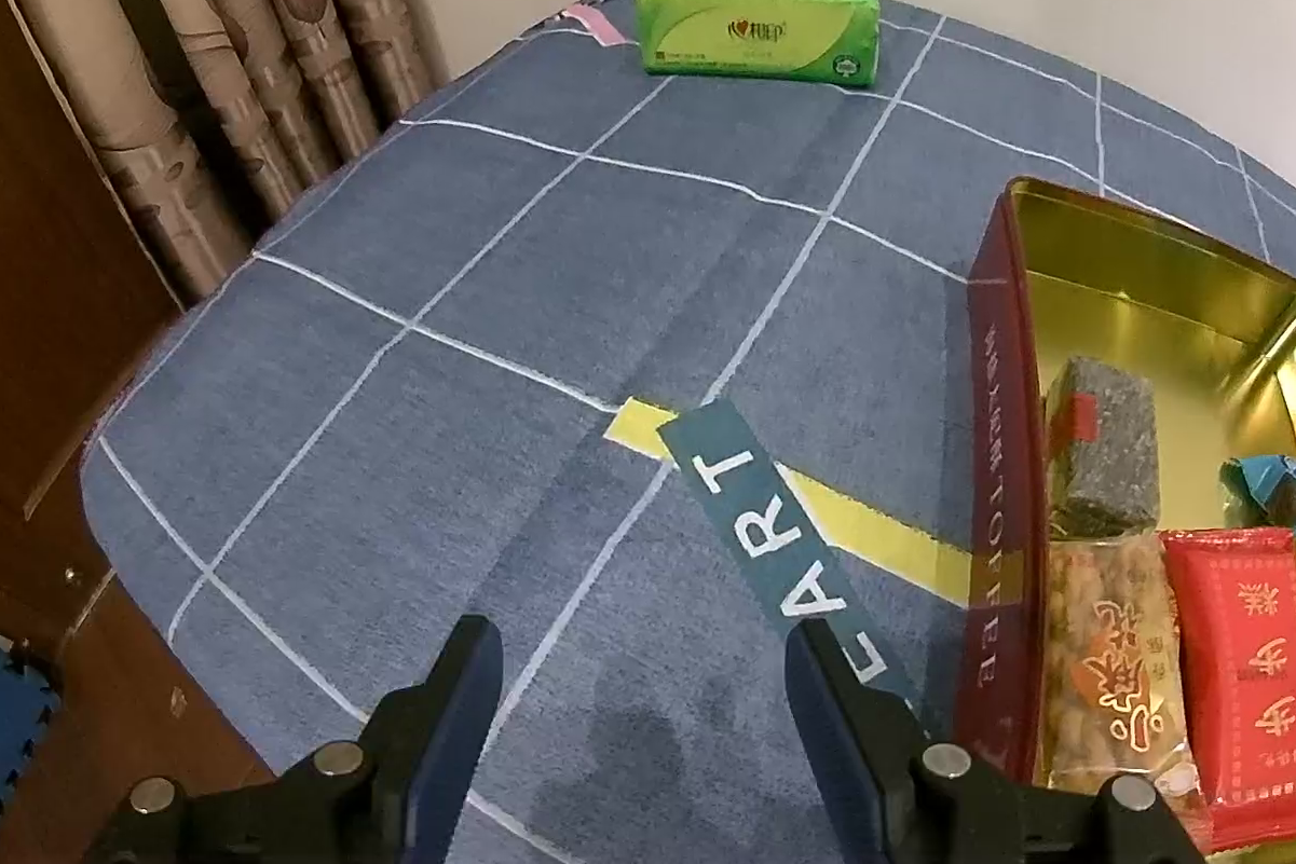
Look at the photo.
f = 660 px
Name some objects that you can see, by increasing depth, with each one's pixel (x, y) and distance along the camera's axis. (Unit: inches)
clear wrapped brown snack: [1114, 696]; 4.8 in
gray wrapped snack block: [1104, 474]; 6.5 in

